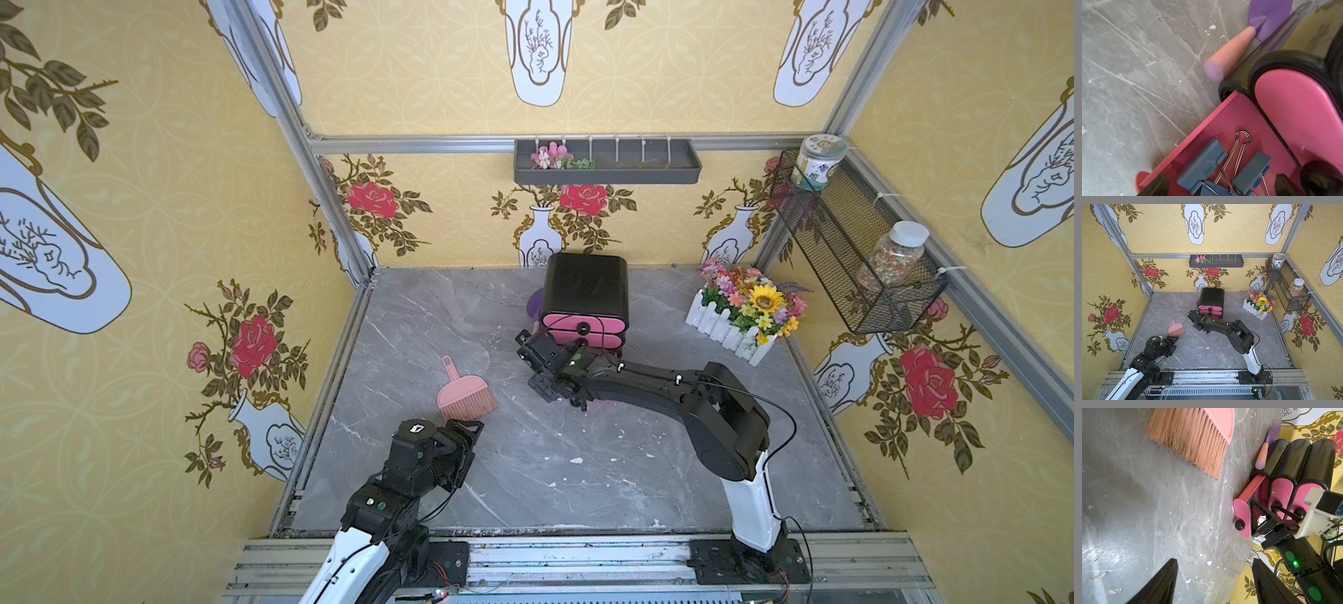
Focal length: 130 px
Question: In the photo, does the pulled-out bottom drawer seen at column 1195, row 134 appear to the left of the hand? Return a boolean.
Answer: true

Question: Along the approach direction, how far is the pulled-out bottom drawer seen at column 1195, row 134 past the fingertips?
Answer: About 2.8 centimeters, forward only.

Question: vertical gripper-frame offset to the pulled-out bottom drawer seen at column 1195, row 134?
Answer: Shift 1.7 centimeters up to line up.

